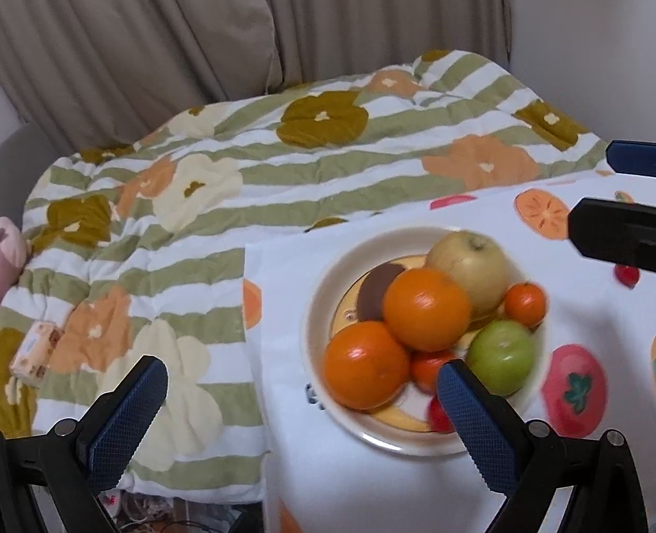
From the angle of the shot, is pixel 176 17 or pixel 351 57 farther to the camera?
pixel 351 57

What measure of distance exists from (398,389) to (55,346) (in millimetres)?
688

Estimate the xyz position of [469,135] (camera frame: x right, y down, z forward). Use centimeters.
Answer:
(36.0, -32.6, 70.4)

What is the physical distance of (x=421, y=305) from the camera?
0.185 metres

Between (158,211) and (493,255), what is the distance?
0.781 m

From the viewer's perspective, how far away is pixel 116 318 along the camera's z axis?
0.558 meters

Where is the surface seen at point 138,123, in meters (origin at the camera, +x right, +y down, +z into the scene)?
(-0.795, -0.618, 1.091)

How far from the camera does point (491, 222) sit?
1.039 ft

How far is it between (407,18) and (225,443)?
1.470 metres

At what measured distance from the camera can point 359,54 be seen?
1081 millimetres

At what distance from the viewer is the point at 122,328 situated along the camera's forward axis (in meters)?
0.539

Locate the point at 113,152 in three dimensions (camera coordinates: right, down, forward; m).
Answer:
(-0.881, -0.482, 1.054)

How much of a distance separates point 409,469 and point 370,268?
0.174 meters

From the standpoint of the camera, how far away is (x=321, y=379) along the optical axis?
21.4 cm

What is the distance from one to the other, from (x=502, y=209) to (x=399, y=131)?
49.7 cm

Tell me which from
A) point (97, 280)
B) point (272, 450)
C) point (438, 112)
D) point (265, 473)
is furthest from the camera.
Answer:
point (438, 112)

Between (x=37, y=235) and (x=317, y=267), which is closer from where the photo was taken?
(x=317, y=267)

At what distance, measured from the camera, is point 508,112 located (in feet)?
2.635

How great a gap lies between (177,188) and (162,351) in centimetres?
46.4

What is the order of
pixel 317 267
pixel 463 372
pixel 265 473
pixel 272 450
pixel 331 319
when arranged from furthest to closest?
1. pixel 317 267
2. pixel 331 319
3. pixel 272 450
4. pixel 265 473
5. pixel 463 372

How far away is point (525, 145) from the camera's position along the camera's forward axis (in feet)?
2.125

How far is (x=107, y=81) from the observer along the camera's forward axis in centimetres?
90.4

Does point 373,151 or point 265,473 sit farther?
point 373,151
